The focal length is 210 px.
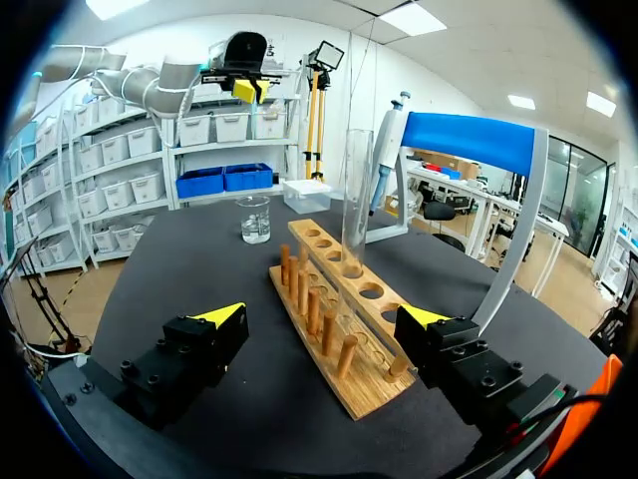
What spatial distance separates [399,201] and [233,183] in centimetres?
149.0

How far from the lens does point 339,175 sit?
269.6 centimetres

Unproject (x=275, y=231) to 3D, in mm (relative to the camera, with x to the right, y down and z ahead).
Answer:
(-107, -5, 464)

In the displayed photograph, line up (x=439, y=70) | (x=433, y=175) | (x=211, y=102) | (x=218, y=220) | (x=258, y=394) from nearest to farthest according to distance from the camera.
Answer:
(x=258, y=394)
(x=218, y=220)
(x=211, y=102)
(x=433, y=175)
(x=439, y=70)

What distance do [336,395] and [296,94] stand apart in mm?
1969

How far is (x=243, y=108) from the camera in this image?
169.8cm

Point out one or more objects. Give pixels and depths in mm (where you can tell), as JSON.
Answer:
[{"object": "tube", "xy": [357, 189], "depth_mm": 155}, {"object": "pipette", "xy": [385, 149], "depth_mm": 314}, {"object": "beaker", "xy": [254, 217]}]

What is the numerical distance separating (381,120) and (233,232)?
2906 mm

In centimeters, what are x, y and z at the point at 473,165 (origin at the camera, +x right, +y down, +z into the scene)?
(245.7, -111.6, 268.0)

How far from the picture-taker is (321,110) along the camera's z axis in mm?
1841

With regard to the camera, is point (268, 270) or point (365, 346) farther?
point (268, 270)

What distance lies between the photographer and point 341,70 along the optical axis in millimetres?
2074

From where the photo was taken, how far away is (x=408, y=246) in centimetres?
41.8

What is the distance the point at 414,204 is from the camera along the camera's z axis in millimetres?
2719

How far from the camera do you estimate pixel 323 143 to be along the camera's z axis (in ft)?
7.908

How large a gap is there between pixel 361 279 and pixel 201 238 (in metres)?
0.384

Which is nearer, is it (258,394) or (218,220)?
(258,394)

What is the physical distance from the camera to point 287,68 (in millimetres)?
1815
